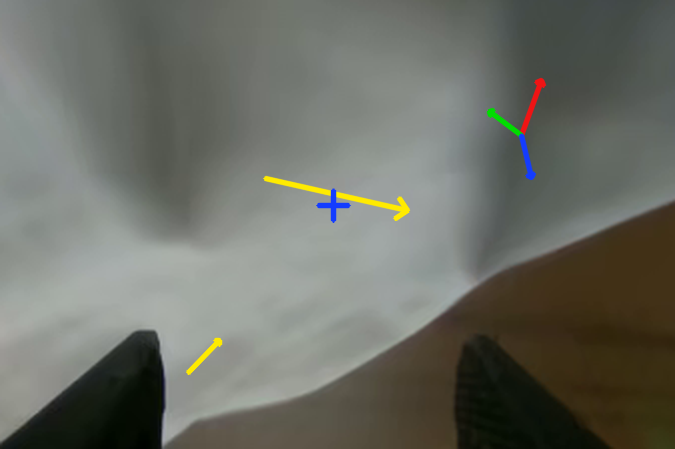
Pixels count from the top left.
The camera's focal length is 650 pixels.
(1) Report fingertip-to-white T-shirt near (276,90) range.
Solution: 43 millimeters.
